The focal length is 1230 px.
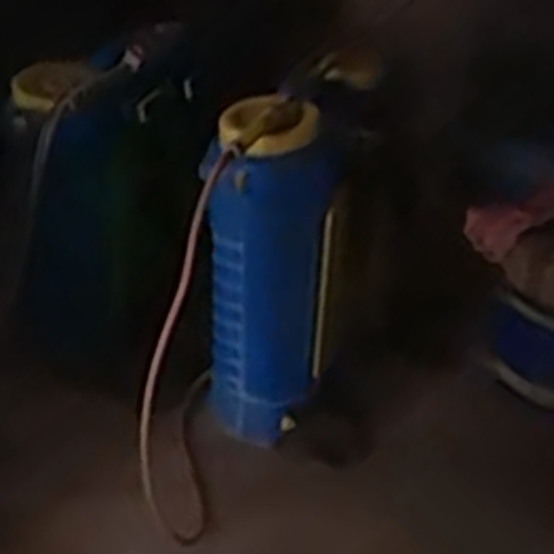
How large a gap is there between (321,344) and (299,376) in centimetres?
5.9

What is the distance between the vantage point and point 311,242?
5.248 feet

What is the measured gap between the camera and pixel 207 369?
172.6 centimetres

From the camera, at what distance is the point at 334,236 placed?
62.40 inches

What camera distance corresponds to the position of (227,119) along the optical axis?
1.626 meters

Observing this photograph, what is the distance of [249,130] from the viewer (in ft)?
5.178

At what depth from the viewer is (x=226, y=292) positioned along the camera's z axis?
5.490ft

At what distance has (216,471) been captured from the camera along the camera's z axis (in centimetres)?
170.0

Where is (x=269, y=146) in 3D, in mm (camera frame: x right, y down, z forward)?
(-10, -158, 1520)

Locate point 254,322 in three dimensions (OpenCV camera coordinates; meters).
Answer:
(-0.031, 0.063, 1.687)

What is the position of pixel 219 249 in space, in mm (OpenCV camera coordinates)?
(-77, -36, 1638)

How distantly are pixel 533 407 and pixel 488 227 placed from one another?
0.280 m

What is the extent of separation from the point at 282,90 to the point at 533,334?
1.819 feet

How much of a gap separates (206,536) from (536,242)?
25.17 inches

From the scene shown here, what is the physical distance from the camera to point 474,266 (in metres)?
1.897

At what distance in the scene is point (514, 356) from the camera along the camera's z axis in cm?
193.4

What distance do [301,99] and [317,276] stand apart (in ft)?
0.744
